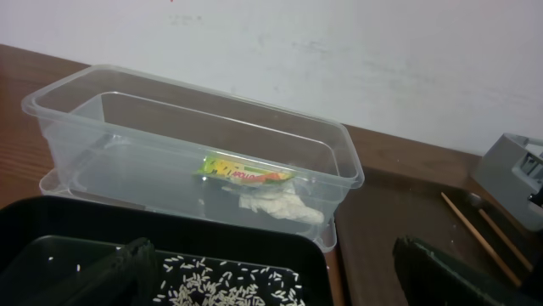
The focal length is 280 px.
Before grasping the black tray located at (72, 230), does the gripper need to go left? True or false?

True

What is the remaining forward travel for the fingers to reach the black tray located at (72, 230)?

Approx. 0.118 metres

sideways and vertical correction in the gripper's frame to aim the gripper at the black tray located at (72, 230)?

Left 0.180 metres, down 0.097 metres

